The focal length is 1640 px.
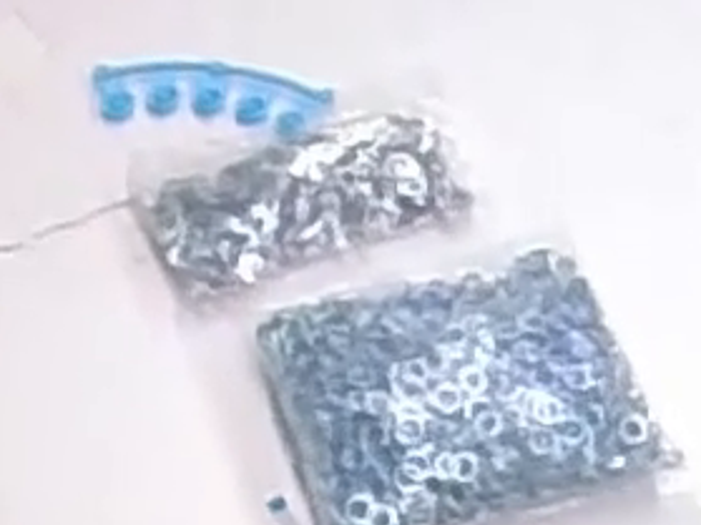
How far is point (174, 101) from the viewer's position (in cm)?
68.4

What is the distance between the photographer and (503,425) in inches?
21.50

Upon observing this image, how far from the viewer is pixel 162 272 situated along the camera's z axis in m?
0.62

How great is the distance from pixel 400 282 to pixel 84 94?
170 millimetres

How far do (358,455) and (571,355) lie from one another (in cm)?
8.3

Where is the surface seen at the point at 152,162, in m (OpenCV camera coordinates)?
(-0.078, -0.040, 0.649)

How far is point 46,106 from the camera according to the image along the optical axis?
26.73 inches

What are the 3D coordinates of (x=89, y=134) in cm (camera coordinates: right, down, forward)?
(-10.5, -5.2, 66.7)

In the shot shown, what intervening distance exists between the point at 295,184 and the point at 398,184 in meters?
0.04

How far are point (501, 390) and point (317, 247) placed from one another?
105 millimetres

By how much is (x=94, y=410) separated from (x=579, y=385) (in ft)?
0.62

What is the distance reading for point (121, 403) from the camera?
2.052 ft

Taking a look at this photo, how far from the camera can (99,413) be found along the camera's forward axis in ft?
2.06

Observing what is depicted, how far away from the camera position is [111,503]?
62.6 centimetres

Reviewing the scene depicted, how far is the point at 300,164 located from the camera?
24.94 inches

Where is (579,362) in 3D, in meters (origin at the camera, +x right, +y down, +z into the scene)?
(0.079, 0.035, 0.563)

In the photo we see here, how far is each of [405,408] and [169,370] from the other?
11.0 centimetres

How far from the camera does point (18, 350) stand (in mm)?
631
